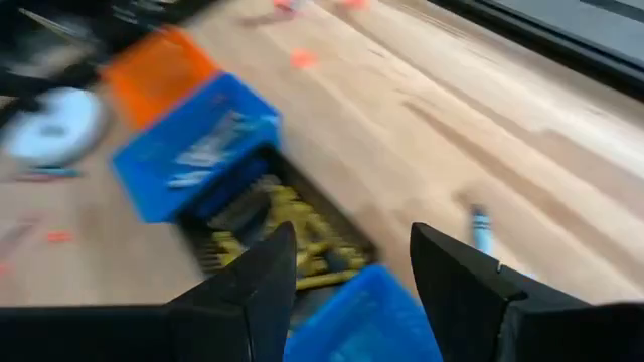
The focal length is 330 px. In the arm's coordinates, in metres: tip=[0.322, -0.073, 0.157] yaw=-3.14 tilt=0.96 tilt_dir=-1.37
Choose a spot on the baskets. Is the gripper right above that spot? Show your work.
Baskets: at (377, 320)
Going straight down, the gripper lands at: (397, 312)
Error right in the picture ≈ -0.017 m
Error up in the picture ≈ 0.001 m
Picture right, in the arm's axes = (cos(yaw), sin(yaw)) = (cos(-3.14), sin(-3.14)) = (-1.000, -0.002)
Picture up, in the arm's axes = (-sin(yaw), cos(yaw)) = (0.002, -1.000)
Move = error right × picture right + error up × picture up = -0.017 × (-1.000, -0.002) + 0.001 × (0.002, -1.000) = (0.017, -0.001) m
Target = tip + move = (0.322, -0.073) + (0.017, -0.001) = (0.339, -0.074) m
Distance to move = √(0.017² + (-0.001)²) = 0.017 m
Lined up (within 0.02 m)? 0.017 < 0.02, so yes
